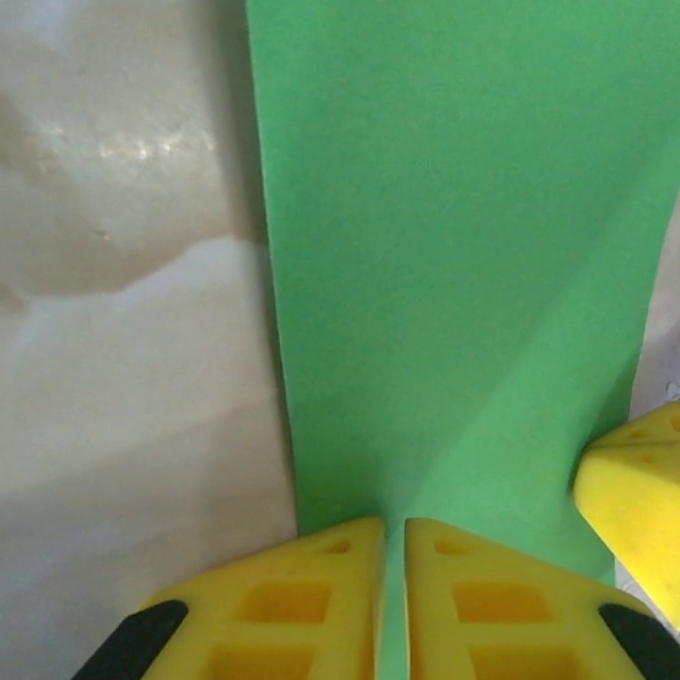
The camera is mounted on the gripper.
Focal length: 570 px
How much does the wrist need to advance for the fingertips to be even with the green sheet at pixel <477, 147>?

1.6 centimetres.

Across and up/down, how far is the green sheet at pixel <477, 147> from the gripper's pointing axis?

Right by 1.2 centimetres / up by 6.1 centimetres.

